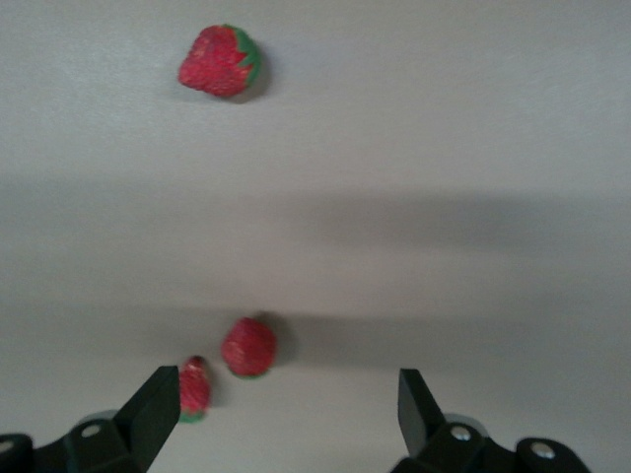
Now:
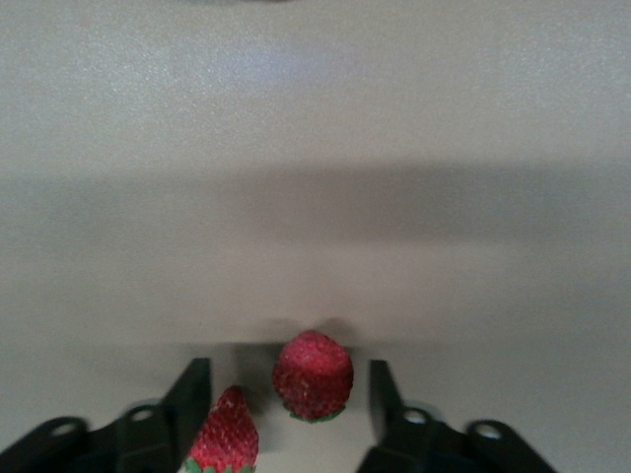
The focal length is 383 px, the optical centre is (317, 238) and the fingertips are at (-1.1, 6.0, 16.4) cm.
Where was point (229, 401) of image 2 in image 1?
[192, 366]
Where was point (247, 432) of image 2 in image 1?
[203, 387]
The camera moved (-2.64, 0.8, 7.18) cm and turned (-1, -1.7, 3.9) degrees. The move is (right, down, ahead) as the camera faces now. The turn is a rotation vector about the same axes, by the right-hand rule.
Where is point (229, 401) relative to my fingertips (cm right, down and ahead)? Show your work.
Same point in image 1: (192, 366)
Lens distortion: small
Corrected for the turn = (192, 366) rotated by (1, 1.7, -3.9) degrees = (214, 365)
Shift in y = 365 - 401 = -36 px
Pixels from centre = 365 - 238 = 127 px
Depth = (focal length × move down - pixels from centre × move ahead) / shift = (383 × 0.8 - 127 × 7.18) / (-36) = (306.4 - 911.86) / (-36) = -605.46 / (-36) = 16.8 cm
Right of the camera = (x - centre x) × depth / focal length = (229 - 317) × 16.8 / 383 = -3.9 cm
Down from the camera = (y - centre y) × depth / focal length = (401 - 238) × 16.8 / 383 = 7.1 cm
From the fingertips = (right, down, depth) - fingertips = (-3.9, 7.1, 16.8) - (-1.1, 6.0, 16.4) = (-2.8, 1.1, 0.4) cm
Between the fingers? maybe
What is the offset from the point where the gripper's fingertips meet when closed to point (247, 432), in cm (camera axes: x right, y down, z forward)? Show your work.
Same point in image 1: (203, 387)
Lens distortion: small
Corrected for the turn = (203, 387) rotated by (1, 1.7, -3.9) degrees = (226, 385)
Shift in y = 385 - 432 = -47 px
Pixels from centre = 385 - 238 = 147 px
Depth = (focal length × move down - pixels from centre × move ahead) / shift = (383 × 0.8 - 147 × 7.18) / (-47) = (306.4 - 1055.46) / (-47) = -749.06 / (-47) = 15.9 cm
Right of the camera = (x - centre x) × depth / focal length = (247 - 317) × 15.9 / 383 = -2.9 cm
Down from the camera = (y - centre y) × depth / focal length = (432 - 238) × 15.9 / 383 = 8.1 cm
From the fingertips = (right, down, depth) - fingertips = (-2.9, 8.1, 15.9) - (-1.1, 6.0, 16.4) = (-1.8, 2.1, -0.5) cm
Between the fingers? no
